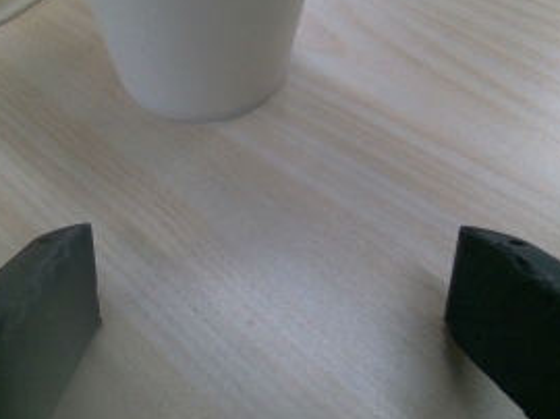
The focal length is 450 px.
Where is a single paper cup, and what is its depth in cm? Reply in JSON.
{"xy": [198, 38], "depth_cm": 11.0}
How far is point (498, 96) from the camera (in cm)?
14.2
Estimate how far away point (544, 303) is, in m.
0.067
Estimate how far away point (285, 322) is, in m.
0.106
